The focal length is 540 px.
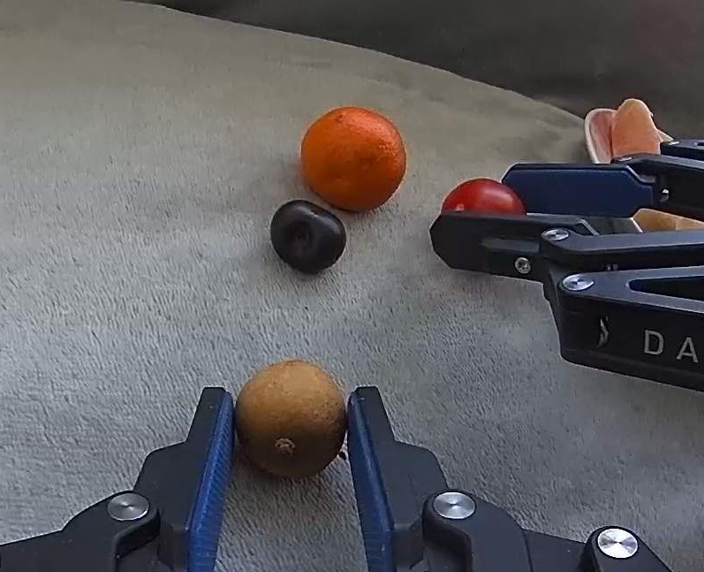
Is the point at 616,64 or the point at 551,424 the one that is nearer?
the point at 551,424

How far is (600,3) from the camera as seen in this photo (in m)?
0.293

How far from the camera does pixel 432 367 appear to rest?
163 millimetres

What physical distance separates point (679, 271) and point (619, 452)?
89 millimetres

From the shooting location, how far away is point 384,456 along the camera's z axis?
93 millimetres

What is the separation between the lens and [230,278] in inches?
6.15

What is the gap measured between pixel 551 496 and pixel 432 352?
0.059 m

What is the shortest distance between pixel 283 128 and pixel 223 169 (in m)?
0.038

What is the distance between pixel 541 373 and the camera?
0.576 feet

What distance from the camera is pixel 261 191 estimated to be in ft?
0.601

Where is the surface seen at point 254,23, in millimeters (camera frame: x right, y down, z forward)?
(-52, -148, 278)

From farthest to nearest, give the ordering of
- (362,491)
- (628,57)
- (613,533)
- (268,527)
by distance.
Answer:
(628,57) > (268,527) > (362,491) > (613,533)

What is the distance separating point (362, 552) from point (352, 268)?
0.090 meters

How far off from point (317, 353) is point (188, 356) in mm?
36

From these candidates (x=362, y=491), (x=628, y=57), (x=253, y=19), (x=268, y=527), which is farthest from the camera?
(x=628, y=57)

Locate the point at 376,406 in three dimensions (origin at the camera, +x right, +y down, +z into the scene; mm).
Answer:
(5, 25, 113)

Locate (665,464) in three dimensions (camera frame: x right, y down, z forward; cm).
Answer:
(11.6, 6.5, 16.7)

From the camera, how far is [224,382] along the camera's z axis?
0.135 metres

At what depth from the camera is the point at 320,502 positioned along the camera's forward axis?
0.124m

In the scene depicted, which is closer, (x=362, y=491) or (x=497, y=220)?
(x=362, y=491)

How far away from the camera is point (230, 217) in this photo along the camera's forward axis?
17.0cm

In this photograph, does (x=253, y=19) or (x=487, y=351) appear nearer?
(x=487, y=351)

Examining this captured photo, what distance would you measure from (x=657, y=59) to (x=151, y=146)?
0.355 meters
